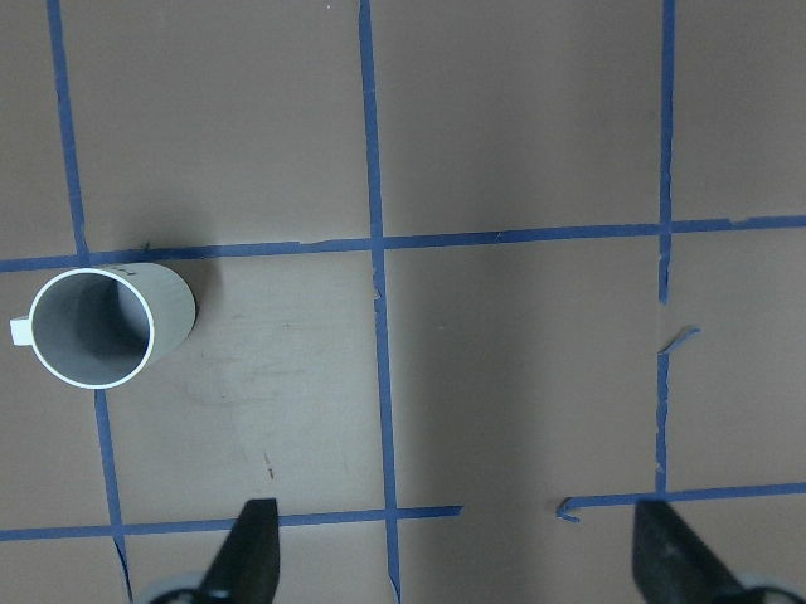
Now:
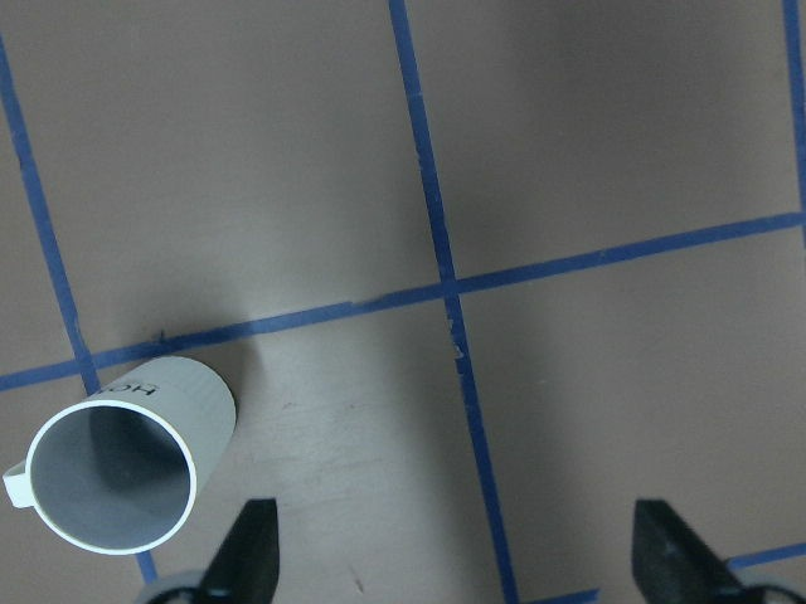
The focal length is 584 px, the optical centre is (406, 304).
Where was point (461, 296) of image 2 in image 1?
[385, 250]
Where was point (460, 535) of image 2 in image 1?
[359, 443]
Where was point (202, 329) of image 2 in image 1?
[179, 245]
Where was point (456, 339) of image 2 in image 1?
[377, 283]
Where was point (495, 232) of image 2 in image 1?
[417, 205]
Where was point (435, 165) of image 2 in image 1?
[377, 146]
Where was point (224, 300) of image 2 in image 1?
[200, 225]
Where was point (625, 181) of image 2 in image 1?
[522, 181]
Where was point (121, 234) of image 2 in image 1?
[128, 162]
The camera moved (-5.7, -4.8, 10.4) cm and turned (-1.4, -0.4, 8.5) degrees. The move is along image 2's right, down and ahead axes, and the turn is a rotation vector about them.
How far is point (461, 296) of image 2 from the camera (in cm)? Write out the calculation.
Same point in image 1: (385, 250)
Lens distortion: small
With the camera's turn undone = (385, 250) rotated by (1.4, 0.4, -8.5) degrees = (380, 239)
Disparity in x = 380 - 461 = -81 px
Pixels from centre = 380 - 406 = -26 px
Depth = (focal length × move right - pixels from centre × move ahead) / disparity = (584 × (-5.7) - (-26) × 10.4) / (-81) = (-3328.8 - (-270.4)) / (-81) = -3058.4 / (-81) = 37.8 cm
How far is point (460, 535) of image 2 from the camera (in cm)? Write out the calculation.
Same point in image 1: (359, 443)
Lens distortion: small
With the camera's turn undone = (359, 443) rotated by (1.4, 0.4, -8.5) degrees = (383, 433)
Disparity in y = 433 - 535 = -102 px
Pixels from centre = 433 - 304 = 129 px
Depth = (focal length × move down - pixels from centre × move ahead) / disparity = (584 × (-4.8) - 129 × 10.4) / (-102) = (-2803.2 - 1341.6) / (-102) = -4144.8 / (-102) = 40.6 cm
